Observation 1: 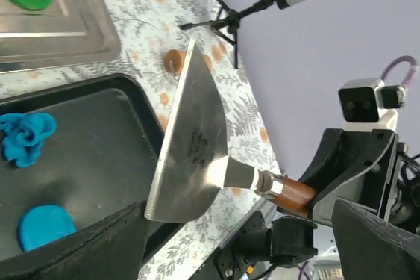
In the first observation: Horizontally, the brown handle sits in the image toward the right.
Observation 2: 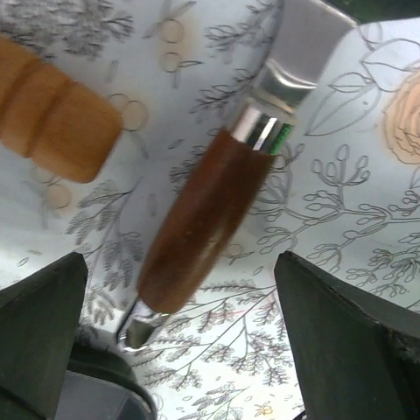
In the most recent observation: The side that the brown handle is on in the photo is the left.
